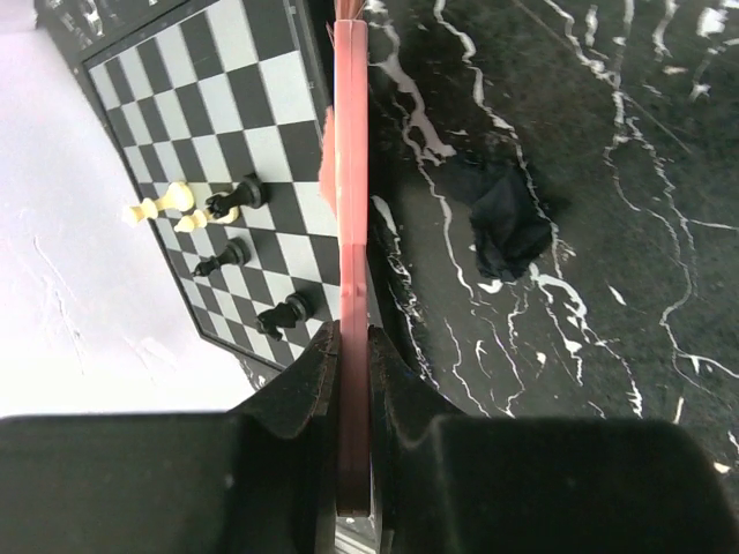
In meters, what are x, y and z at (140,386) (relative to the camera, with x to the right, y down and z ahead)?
(-0.261, 0.124, 0.530)

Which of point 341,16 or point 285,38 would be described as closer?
point 341,16

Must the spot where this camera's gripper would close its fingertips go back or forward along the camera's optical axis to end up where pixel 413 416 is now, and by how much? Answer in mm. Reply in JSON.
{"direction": "back", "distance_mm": 74}

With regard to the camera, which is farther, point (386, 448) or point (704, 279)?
point (704, 279)

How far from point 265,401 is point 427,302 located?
0.700ft

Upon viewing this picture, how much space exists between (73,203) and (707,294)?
585 mm

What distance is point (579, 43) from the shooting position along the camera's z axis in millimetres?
167

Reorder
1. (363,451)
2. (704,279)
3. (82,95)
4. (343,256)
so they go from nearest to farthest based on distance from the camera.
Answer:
(363,451) → (343,256) → (704,279) → (82,95)

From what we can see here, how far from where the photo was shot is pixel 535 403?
266mm

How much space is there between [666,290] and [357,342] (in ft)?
0.47

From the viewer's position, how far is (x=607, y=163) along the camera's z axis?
179 millimetres

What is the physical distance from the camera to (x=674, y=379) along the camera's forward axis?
20.2 cm

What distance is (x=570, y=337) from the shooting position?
0.749 ft

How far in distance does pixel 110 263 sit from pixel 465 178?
463 millimetres

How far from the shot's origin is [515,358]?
0.26 m

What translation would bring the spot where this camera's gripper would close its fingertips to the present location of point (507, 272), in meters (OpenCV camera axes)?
(0.077, -0.022, 0.081)

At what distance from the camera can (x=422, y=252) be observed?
0.27 m

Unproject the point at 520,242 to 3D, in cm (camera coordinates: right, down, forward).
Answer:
(7.2, -1.7, 20.4)

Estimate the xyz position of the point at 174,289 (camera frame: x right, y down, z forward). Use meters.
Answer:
(-0.234, 0.010, 0.567)

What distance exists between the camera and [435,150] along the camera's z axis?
0.23m

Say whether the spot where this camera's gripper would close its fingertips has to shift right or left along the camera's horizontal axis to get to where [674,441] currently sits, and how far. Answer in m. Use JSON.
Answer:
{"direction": "right", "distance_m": 0.025}

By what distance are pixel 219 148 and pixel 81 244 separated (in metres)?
0.30

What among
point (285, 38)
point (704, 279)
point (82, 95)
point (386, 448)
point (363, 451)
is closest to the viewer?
point (386, 448)

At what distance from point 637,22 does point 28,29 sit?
2.039 feet

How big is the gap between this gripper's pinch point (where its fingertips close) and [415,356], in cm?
18.0

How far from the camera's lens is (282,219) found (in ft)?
1.03

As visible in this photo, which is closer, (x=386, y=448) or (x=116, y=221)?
(x=386, y=448)
